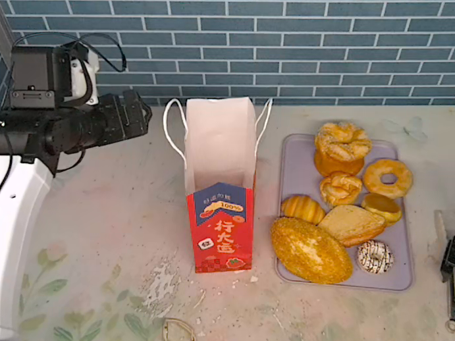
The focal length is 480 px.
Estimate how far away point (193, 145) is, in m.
0.979
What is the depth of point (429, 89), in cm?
124.8
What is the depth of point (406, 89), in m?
1.253
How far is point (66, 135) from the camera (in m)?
0.558
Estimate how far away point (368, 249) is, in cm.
94.5
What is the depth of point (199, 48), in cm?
115.5
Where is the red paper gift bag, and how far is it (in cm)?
(220, 130), 94.4 cm
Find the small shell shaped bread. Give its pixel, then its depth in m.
(337, 187), 1.035 m
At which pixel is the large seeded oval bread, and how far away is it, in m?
(303, 247), 0.911 m
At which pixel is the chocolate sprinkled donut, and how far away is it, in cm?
(373, 257), 94.9 cm
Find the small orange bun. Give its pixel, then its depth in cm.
(382, 205), 100.5 cm
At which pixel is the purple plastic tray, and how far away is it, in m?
(299, 173), 1.116 m
